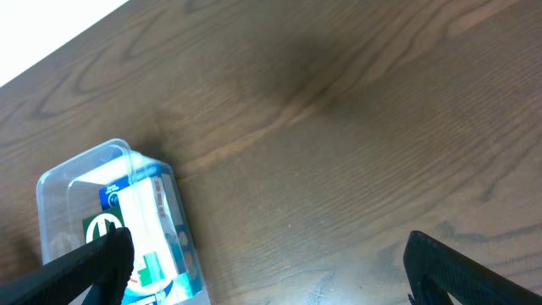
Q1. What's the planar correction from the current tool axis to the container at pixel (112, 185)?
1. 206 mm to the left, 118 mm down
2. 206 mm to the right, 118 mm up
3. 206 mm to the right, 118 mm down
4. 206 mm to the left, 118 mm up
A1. 1

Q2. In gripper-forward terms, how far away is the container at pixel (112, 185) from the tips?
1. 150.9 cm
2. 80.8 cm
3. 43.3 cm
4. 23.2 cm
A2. 4

